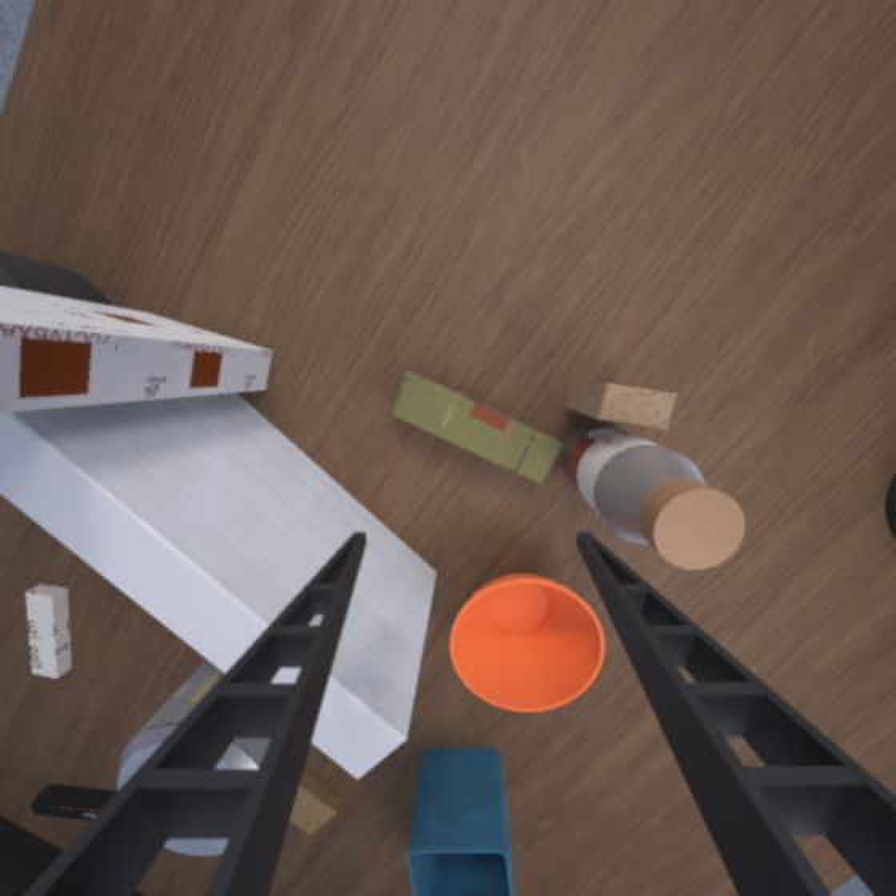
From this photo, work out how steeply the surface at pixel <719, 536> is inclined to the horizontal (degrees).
0
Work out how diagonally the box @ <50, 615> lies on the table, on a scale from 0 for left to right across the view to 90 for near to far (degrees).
80
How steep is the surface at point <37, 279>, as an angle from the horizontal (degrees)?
89
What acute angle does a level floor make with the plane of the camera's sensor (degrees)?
12
